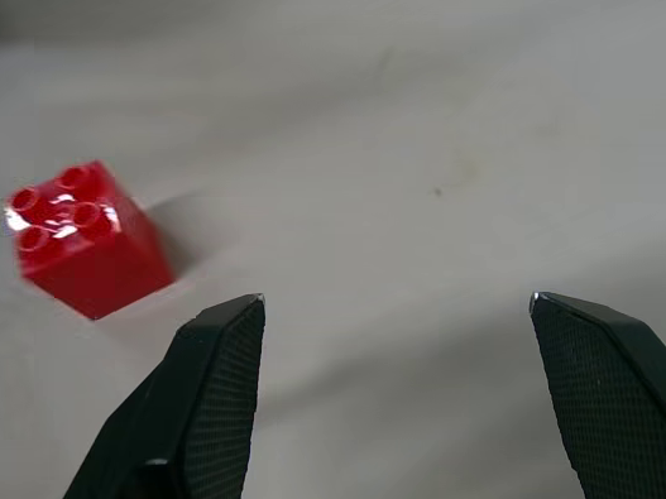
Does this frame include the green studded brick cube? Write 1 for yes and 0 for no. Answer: 0
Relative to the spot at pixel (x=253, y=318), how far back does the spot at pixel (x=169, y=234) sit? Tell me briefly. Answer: Around 94 mm, I think.
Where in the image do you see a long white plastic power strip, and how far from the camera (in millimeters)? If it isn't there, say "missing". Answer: missing
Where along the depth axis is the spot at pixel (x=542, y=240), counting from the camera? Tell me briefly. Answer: It's 172 mm away.
